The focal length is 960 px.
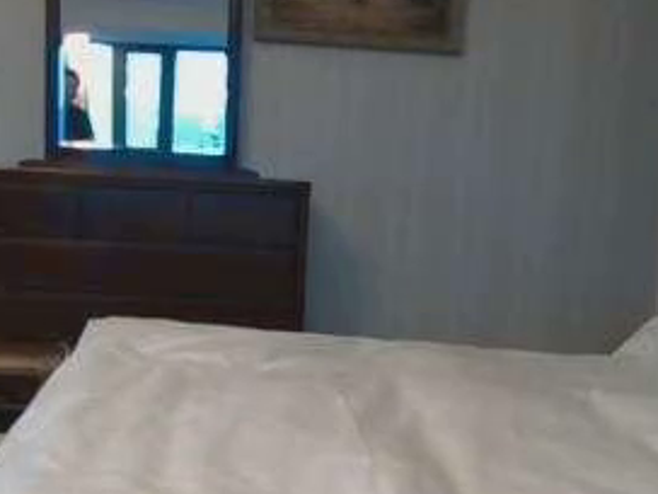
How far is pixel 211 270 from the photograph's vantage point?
321.5 centimetres

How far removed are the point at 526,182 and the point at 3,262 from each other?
2.009m

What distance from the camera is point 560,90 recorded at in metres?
3.843

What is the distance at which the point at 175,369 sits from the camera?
142.8 centimetres

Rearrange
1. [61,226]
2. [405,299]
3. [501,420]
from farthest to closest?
[405,299] > [61,226] > [501,420]

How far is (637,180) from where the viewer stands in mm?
3920

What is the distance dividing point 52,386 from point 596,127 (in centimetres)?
298.6

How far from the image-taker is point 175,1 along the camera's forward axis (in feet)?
11.696

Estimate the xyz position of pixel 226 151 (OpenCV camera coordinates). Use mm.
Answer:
(-381, -349, 3624)

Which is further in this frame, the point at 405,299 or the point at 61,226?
the point at 405,299

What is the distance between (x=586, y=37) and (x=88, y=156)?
6.489 ft

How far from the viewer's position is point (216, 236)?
320.8 cm

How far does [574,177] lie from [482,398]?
2.724m

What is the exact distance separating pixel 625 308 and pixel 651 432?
9.459ft

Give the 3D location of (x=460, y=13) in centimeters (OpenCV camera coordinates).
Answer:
(50.6, -88.4, 374.9)

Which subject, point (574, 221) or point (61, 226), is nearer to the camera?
point (61, 226)

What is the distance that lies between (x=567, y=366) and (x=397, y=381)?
0.438 m

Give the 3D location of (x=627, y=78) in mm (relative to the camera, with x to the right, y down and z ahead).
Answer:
(1195, -664, 3880)

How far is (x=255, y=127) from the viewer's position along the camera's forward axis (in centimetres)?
367.9

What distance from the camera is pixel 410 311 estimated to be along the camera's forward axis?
3829 mm

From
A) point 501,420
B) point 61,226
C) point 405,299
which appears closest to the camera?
point 501,420

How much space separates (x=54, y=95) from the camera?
350.9 centimetres

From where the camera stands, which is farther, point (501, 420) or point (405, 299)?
point (405, 299)
